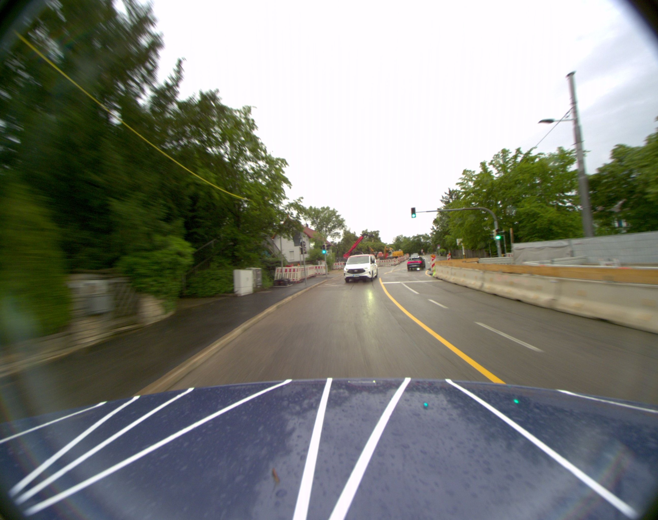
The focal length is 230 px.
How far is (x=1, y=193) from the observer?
4.52 metres

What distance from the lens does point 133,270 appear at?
18.4ft

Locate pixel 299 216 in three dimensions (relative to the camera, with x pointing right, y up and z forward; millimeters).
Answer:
(-1953, 2901, 14631)

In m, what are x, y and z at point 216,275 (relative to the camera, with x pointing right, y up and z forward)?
(-5.45, -0.61, 11.09)

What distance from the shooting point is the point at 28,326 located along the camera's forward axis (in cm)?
360

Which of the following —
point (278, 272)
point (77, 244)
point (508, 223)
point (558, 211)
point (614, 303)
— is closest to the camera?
point (614, 303)

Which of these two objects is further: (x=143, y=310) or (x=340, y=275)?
(x=340, y=275)

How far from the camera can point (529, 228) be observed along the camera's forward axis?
65.0 feet

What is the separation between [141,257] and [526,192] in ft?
88.5

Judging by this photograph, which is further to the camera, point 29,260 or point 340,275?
point 340,275

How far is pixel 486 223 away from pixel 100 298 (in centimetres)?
2764

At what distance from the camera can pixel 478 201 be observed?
23.4m

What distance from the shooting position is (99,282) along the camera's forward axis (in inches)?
184

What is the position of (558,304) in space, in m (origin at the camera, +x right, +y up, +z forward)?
(5.93, -1.07, 6.00)

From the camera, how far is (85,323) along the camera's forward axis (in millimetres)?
4303

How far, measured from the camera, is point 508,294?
786 cm

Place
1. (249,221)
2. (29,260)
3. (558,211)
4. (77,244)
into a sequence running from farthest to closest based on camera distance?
(558,211) > (249,221) > (77,244) > (29,260)

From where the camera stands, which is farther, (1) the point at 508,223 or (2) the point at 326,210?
(2) the point at 326,210

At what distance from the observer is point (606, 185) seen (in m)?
11.9

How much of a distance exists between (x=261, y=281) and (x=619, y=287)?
13.1 meters

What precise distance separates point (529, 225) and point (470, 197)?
17.9ft

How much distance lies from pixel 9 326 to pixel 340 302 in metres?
7.31

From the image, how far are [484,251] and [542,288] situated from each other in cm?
2280
